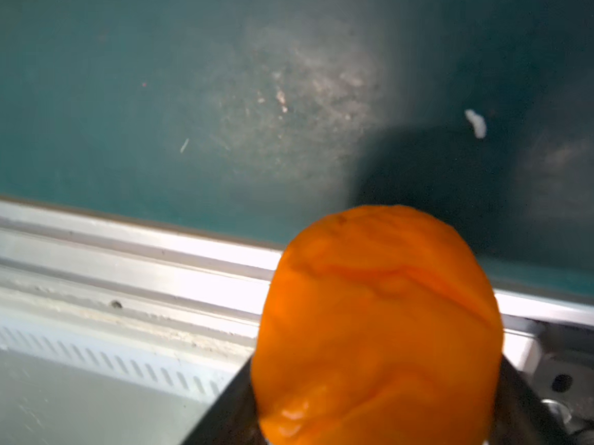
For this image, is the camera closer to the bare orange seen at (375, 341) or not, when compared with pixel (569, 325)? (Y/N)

Y

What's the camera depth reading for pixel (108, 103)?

about 14.5 centimetres

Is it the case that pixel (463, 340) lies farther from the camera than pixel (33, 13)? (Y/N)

N

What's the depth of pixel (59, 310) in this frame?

about 25.3 centimetres

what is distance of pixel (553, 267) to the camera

about 10.8 centimetres

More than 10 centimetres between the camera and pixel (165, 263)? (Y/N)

Y

